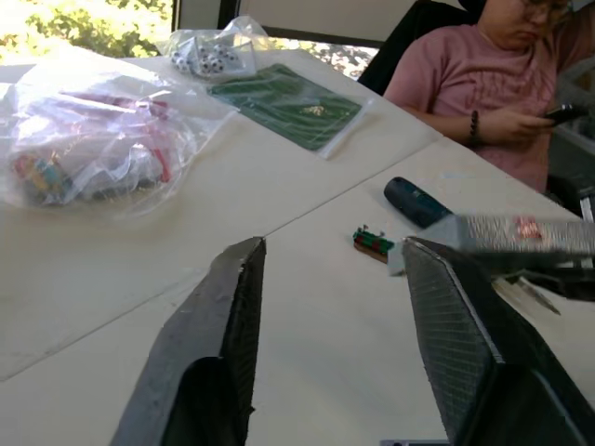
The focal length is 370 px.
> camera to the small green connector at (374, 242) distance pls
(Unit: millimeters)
368 millimeters
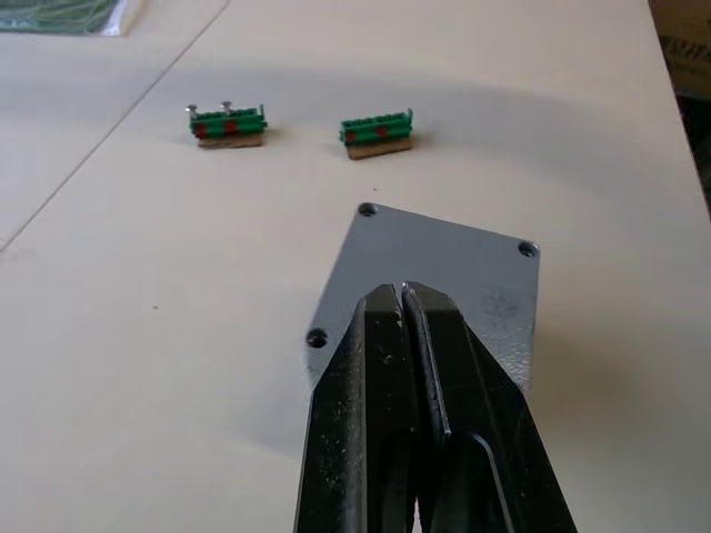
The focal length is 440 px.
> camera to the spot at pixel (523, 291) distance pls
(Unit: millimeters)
162 millimeters
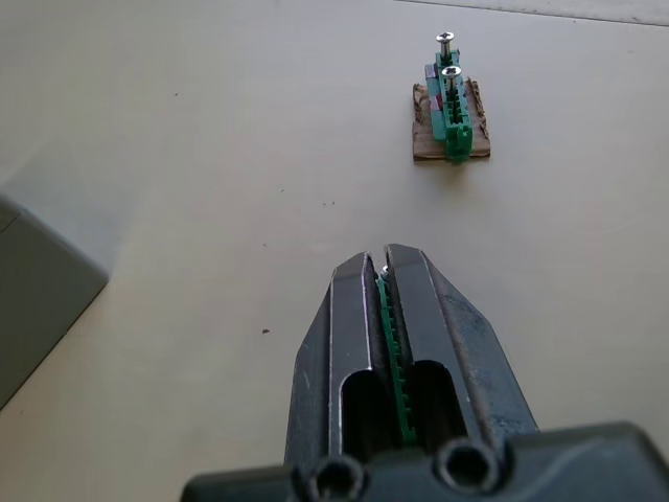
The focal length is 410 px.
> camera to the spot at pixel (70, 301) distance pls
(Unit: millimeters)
128 millimeters
